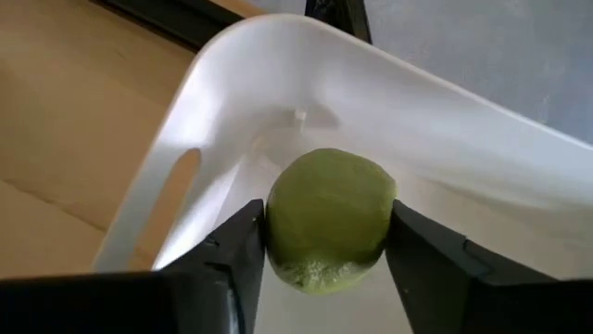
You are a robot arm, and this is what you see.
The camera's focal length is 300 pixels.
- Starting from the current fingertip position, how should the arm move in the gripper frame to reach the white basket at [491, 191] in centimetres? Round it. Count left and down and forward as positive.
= (-7, 0, 2)
